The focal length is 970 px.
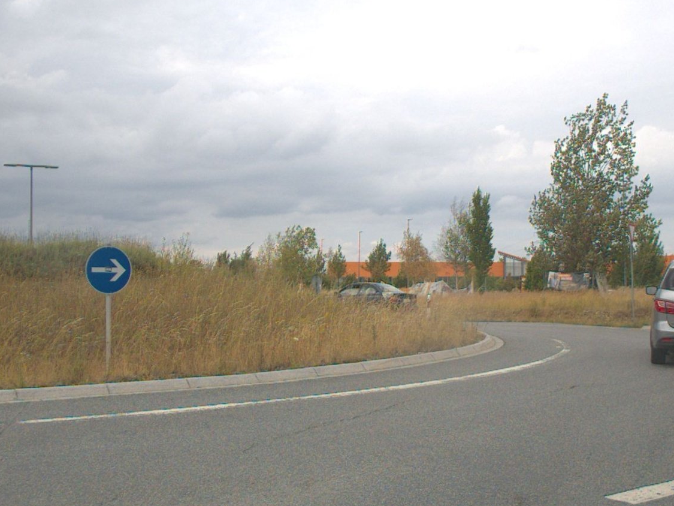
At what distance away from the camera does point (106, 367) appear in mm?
12069

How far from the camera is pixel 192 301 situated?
16.2m

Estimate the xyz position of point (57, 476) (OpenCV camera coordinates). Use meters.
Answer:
(-1.94, 1.49, 6.74)

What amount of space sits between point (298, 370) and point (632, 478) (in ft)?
21.3

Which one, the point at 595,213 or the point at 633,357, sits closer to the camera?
the point at 633,357

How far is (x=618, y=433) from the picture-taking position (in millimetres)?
8378

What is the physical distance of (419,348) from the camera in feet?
50.8

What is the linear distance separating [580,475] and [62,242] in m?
14.7

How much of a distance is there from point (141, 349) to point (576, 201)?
40.8m

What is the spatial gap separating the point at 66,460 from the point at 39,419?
1.97 metres

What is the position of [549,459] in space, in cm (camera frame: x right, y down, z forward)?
(161, 149, 732)

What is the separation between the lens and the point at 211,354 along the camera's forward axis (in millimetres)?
12582

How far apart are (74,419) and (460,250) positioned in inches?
2344

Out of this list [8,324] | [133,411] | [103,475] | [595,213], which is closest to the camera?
[103,475]

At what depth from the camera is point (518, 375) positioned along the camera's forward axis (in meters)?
13.0

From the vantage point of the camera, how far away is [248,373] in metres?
12.2

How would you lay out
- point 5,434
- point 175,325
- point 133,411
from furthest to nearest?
point 175,325, point 133,411, point 5,434

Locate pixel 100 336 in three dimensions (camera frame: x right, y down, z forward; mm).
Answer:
(-3436, 1149, 14065)

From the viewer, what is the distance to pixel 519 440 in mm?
8178

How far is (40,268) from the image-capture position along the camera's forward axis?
719 inches

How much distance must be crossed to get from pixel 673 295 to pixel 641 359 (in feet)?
5.64

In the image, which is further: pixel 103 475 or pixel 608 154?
pixel 608 154

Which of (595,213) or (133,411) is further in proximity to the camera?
(595,213)
